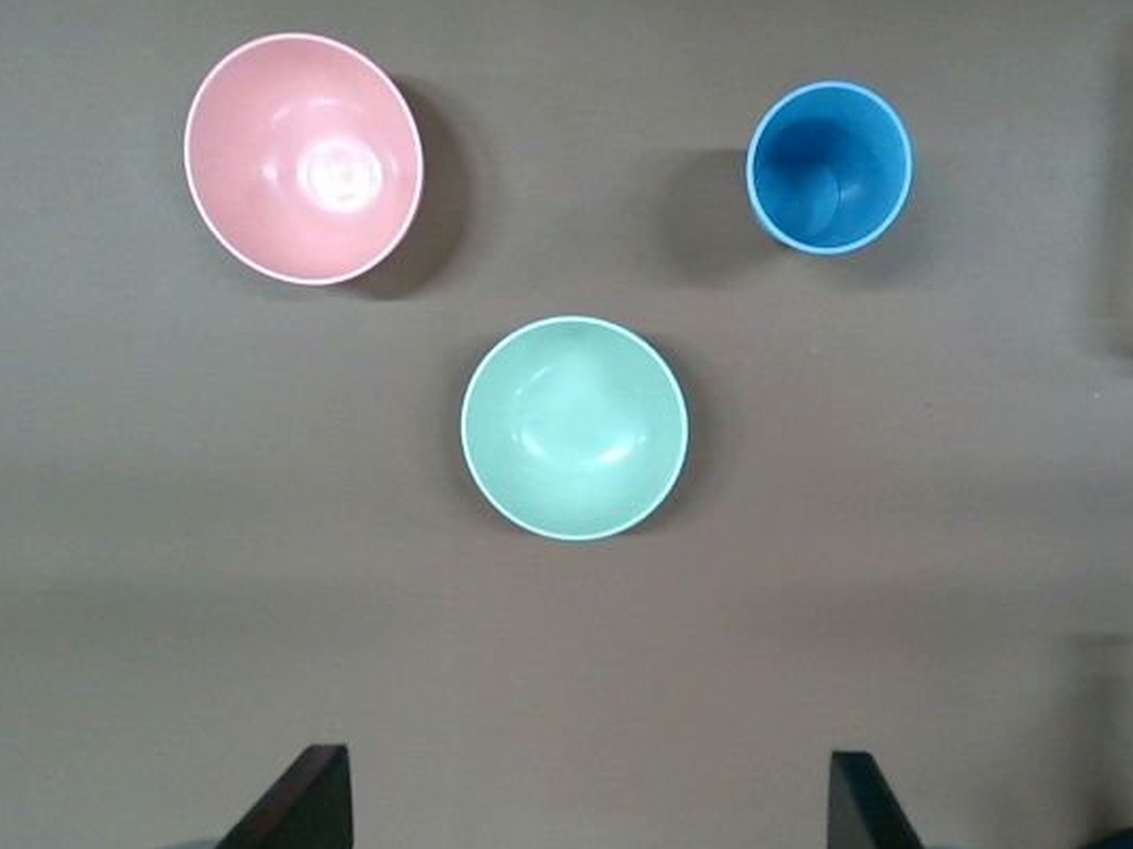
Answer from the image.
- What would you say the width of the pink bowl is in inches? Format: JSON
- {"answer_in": 5.3}
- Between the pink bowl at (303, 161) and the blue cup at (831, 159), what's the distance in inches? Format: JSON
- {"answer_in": 12.6}
